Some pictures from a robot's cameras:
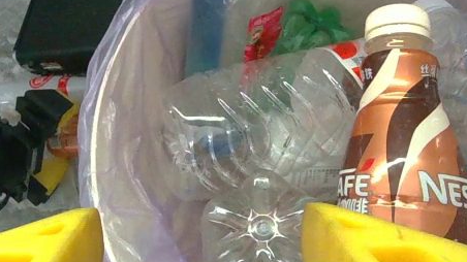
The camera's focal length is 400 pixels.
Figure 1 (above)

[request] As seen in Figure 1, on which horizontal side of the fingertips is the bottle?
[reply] Right.
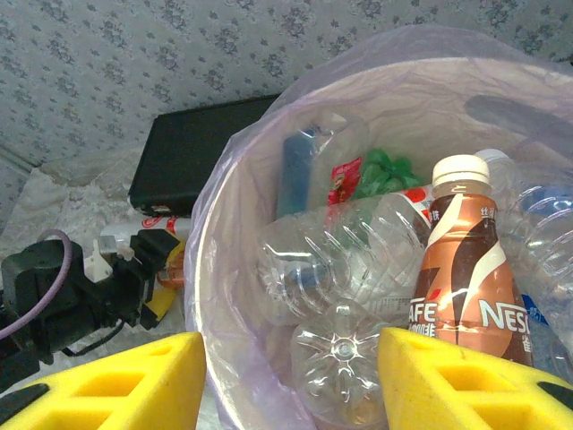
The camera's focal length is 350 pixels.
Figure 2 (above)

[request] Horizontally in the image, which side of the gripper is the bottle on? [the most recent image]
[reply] Right.
